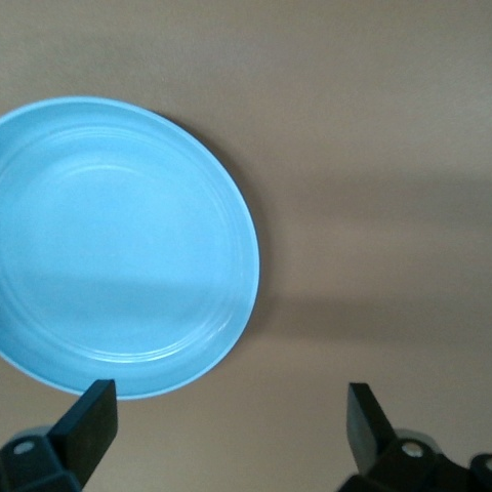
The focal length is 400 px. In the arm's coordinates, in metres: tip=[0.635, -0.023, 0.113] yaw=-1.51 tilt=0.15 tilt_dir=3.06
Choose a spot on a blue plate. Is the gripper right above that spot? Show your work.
Blue plate: at (100, 247)
Going straight down, the gripper lands at: (246, 299)
Error right in the picture: about -0.097 m
Error up in the picture: about 0.032 m
Picture right, in the arm's axes = (cos(yaw), sin(yaw)) = (cos(-1.51), sin(-1.51)) = (0.061, -0.998)
Picture up, in the arm's axes = (-sin(yaw), cos(yaw)) = (0.998, 0.061)
Move = error right * picture right + error up * picture up = -0.097 * (0.061, -0.998) + 0.032 * (0.998, 0.061) = (0.026, 0.099) m
Target = tip + move = (0.635, -0.023) + (0.026, 0.099) = (0.661, 0.076) m
Length of the move = sqrt(0.026^2 + 0.099^2) = 0.102 m
Lined up (within 0.02 m)? 0.102 >= 0.02, so no
